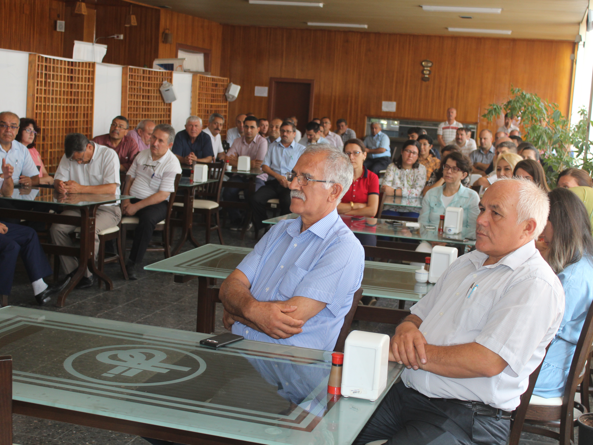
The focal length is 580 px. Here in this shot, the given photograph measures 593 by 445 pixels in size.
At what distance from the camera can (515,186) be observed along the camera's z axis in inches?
73.5

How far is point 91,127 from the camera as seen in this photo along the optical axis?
765 cm

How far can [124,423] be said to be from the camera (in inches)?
52.2

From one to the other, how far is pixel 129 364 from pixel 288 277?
74 cm

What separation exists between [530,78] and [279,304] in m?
12.2

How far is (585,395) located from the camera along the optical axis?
8.97 feet

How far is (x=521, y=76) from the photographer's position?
496 inches

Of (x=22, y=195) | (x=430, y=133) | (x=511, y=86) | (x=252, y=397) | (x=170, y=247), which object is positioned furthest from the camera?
(x=430, y=133)

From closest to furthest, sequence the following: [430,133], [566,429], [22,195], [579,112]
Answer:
[566,429]
[22,195]
[579,112]
[430,133]

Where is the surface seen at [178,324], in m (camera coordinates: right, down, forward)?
(-0.82, 0.71, 4.08)

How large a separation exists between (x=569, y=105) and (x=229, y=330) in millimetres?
12025

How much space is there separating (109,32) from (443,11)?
243 inches

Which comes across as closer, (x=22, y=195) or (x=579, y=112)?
(x=22, y=195)

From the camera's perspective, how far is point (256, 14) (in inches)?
453

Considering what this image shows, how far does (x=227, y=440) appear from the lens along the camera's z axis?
1280 millimetres

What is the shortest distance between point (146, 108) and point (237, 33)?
523cm

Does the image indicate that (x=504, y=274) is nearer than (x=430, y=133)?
Yes

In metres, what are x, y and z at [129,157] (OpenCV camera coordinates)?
(-2.07, -0.81, 7.24)

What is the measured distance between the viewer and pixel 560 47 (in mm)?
12420

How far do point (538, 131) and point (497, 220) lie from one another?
5.05 metres

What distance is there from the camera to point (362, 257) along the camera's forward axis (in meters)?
2.19

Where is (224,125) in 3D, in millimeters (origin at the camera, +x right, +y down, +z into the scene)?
(-1638, -2201, 13310)

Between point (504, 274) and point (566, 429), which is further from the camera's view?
point (566, 429)
